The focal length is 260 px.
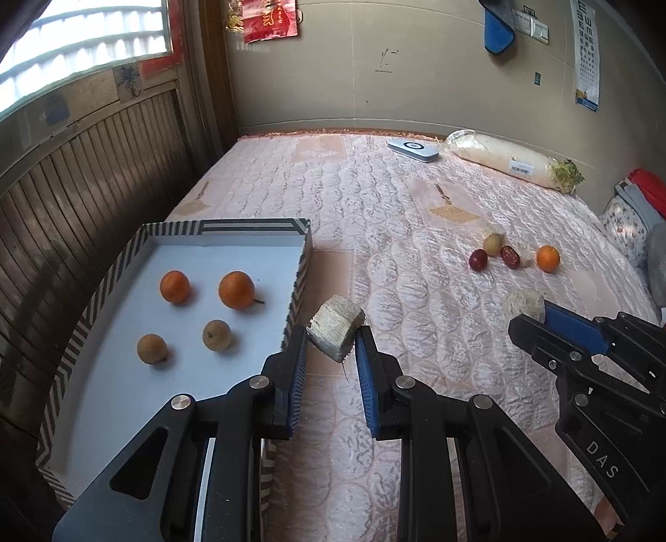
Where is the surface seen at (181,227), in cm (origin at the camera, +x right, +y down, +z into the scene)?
(-17.8, -5.2, 26.3)

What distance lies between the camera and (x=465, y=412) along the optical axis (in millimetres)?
65

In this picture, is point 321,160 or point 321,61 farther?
point 321,61

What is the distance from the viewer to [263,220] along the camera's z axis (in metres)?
0.253

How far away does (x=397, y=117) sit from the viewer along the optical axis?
684 millimetres

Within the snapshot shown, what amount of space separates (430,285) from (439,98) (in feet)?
2.329

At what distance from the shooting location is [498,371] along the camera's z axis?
170mm

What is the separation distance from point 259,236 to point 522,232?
1.150 ft

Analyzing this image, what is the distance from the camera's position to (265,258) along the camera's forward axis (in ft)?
0.861

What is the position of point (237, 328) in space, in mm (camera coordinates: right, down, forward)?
(-81, 49, 206)

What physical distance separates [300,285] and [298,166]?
29.0 centimetres

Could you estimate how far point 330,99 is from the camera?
65.5 centimetres

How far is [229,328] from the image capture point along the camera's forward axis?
8.10 inches

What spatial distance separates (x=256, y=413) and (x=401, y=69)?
2.752 feet

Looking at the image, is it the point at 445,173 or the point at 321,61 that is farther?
the point at 321,61

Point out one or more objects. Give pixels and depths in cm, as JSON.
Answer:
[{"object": "striped tray", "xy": [296, 288], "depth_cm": 19.7}]

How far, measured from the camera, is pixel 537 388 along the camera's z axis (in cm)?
15.3

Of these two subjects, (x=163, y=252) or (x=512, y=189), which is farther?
(x=512, y=189)
